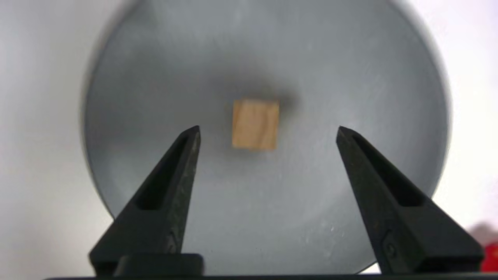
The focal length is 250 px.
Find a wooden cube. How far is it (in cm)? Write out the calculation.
Position in the image: (256, 124)
Edge pixels: (254, 150), (256, 99)
Size in the image = sqrt((256 - 254)^2 + (150 - 99)^2) = 51 px
True size: about 3.2 cm
Depth = focal length * true size / size in the image = 250 * 3.2 / 51 = 15.7 cm
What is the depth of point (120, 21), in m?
0.179
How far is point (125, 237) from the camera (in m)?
0.066
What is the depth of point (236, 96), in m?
0.180
